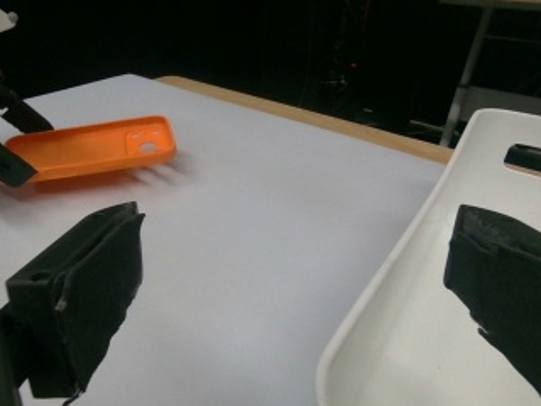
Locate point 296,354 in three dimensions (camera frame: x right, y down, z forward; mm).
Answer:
(14, 84, 204)

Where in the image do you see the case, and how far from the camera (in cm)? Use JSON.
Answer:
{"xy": [97, 146], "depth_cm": 35.5}

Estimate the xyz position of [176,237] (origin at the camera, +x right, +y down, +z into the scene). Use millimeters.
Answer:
(-73, 27, 282)

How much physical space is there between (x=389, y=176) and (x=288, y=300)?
0.653 ft

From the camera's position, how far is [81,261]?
2.56 inches

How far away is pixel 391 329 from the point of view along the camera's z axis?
0.213 m

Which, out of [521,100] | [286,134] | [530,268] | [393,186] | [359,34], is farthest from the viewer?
[359,34]

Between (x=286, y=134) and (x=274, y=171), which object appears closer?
(x=274, y=171)

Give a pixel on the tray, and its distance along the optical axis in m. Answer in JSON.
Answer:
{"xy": [421, 337], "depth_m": 0.214}

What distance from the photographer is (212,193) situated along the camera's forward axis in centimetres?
33.6

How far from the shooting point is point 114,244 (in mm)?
76

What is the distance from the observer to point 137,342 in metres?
0.204

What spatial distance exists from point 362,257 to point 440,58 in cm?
187.2

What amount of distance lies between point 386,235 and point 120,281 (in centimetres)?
25.0

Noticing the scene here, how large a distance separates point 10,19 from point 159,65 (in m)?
1.334

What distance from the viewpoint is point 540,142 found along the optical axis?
0.265 m

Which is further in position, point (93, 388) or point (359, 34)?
point (359, 34)

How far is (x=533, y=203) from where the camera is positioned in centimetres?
28.4

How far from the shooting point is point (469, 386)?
19.1cm
